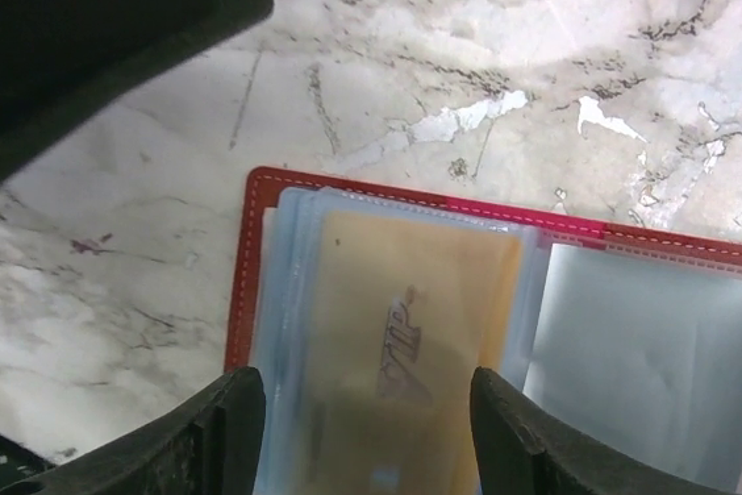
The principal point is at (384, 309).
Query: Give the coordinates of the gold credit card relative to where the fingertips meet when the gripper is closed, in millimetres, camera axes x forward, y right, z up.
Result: (7, 13, 27)
